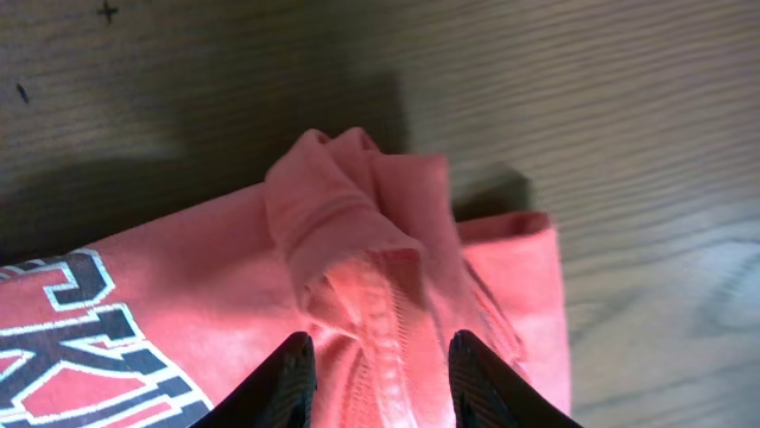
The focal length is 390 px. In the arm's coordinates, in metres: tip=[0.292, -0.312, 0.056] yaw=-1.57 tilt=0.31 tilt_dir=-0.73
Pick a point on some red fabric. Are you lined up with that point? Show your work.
Red fabric: at (330, 253)
Spot straight below the gripper: (368, 322)
Offset right in the image ≈ -0.010 m
Offset up in the image ≈ 0.019 m
Image right, in the arm's axes = (cos(yaw), sin(yaw)) = (cos(-1.57), sin(-1.57)) = (0.001, -1.000)
Image up, in the arm's axes = (-sin(yaw), cos(yaw)) = (1.000, 0.001)
Move = offset right × image right + offset up × image up = -0.010 × (0.001, -1.000) + 0.019 × (1.000, 0.001) = (0.019, 0.010) m
Target = tip + move = (0.292, -0.312) + (0.019, 0.010) = (0.311, -0.302) m
Distance to move = √(0.019² + 0.010²) = 0.021 m
Lined up (within 0.02 m)? 0.021 ≥ 0.02, so no
